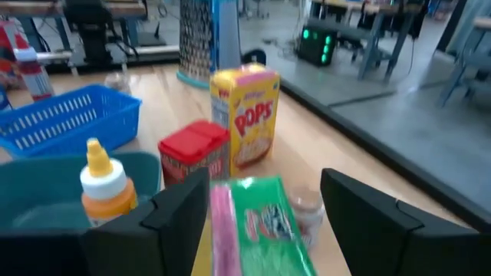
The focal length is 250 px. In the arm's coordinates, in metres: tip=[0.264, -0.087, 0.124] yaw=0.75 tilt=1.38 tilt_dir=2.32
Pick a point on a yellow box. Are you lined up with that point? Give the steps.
Yellow box: at (245, 115)
Where the gripper would land if it went straight down: below the image
Error right in the image ≈ -0.007 m
Error up in the image ≈ 0.171 m
Image right, in the arm's axes = (cos(yaw), sin(yaw)) = (cos(0.75), sin(0.75)) = (0.732, 0.682)
Image up, in the arm's axes = (-sin(yaw), cos(yaw)) = (-0.682, 0.732)
Move = error right * image right + error up * image up = -0.007 * (0.732, 0.682) + 0.171 * (-0.682, 0.732) = (-0.122, 0.120) m
New position = tip + move = (0.264, -0.087) + (-0.122, 0.120) = (0.142, 0.033) m
Distance to move = sqrt((-0.122)^2 + 0.120^2) = 0.171 m
Lined up (within 0.02 m)? 0.171 >= 0.02, so no
